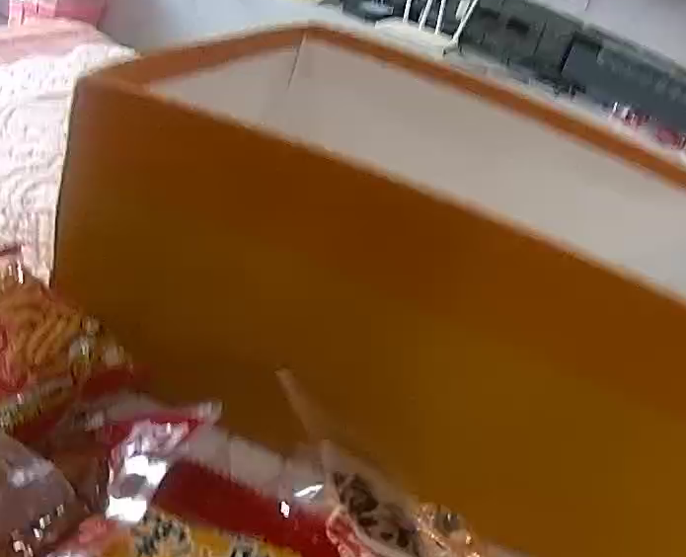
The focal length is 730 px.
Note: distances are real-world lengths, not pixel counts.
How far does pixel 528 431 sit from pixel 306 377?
7.8 cm

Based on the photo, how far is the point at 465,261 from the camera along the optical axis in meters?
0.217

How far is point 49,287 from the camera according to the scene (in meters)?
0.261

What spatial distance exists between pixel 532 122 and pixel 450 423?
218 millimetres

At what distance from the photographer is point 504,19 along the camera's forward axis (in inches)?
72.99

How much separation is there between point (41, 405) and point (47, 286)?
2.01 inches

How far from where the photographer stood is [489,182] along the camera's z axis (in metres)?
0.415

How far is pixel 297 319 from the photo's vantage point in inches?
9.67

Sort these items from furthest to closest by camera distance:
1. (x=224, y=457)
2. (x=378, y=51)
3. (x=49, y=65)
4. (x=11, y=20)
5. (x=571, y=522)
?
1. (x=11, y=20)
2. (x=49, y=65)
3. (x=378, y=51)
4. (x=224, y=457)
5. (x=571, y=522)

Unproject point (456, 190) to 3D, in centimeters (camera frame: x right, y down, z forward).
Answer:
(6.4, -5.2, 42.3)

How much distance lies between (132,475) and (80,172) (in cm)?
11.0

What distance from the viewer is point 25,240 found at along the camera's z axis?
0.364 metres

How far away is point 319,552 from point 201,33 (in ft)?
6.559

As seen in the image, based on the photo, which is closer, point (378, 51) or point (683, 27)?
point (378, 51)

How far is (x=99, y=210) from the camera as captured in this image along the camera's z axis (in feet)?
0.840

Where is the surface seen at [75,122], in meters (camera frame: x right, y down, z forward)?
(-0.094, -0.057, 0.245)

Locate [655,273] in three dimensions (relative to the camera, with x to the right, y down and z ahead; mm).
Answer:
(178, -7, 400)

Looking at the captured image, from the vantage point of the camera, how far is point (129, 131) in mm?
239

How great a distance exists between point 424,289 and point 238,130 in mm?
76

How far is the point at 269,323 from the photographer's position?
9.85 inches

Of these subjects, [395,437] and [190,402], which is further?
[190,402]

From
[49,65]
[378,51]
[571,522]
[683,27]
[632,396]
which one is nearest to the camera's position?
[632,396]

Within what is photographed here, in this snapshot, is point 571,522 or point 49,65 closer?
point 571,522
